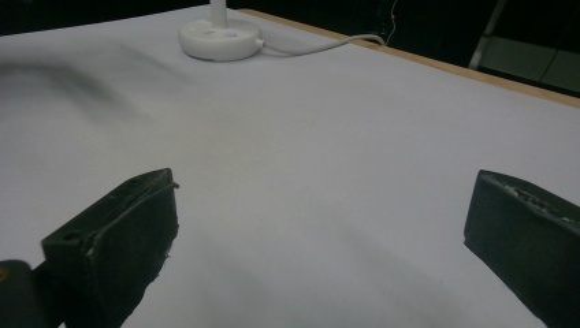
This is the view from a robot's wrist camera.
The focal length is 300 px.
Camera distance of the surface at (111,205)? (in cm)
Approx. 6.5 cm.
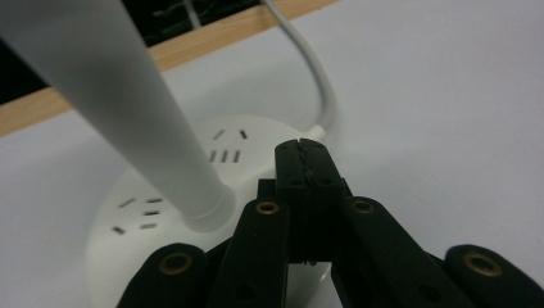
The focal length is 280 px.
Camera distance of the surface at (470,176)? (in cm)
Approx. 14.3 cm.
